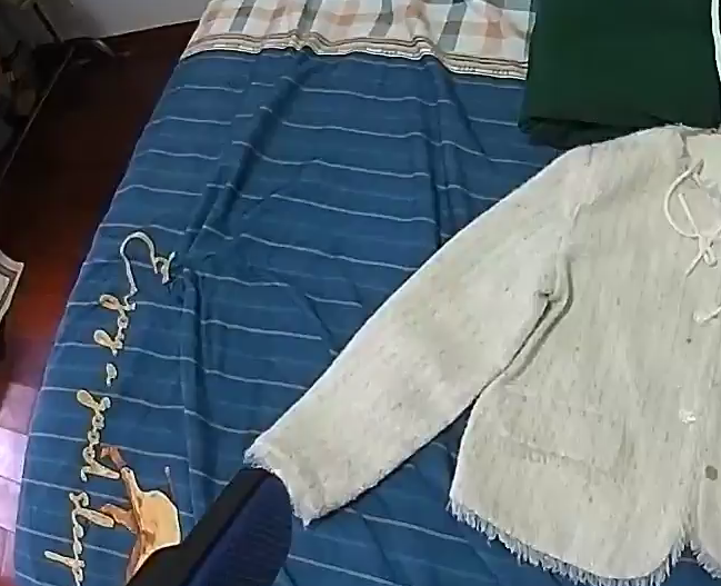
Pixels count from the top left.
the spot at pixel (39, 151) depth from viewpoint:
1.843 m
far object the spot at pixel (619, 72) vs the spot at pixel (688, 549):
The spot at pixel (619, 72)
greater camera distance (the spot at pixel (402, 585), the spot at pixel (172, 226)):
The spot at pixel (172, 226)
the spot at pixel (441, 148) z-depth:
0.809 m
